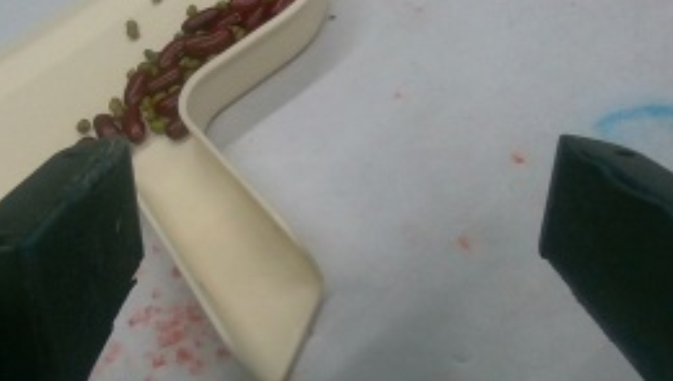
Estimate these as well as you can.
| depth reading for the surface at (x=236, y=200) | 163 mm |
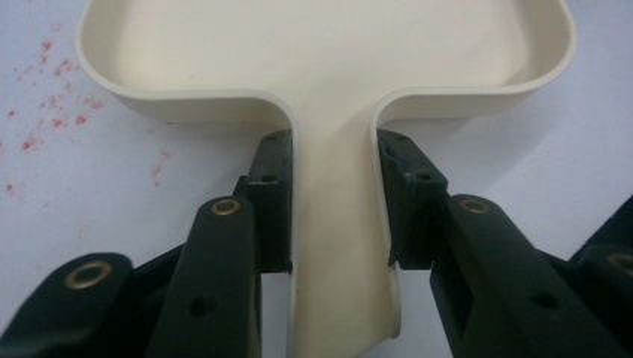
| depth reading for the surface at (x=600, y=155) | 140 mm |
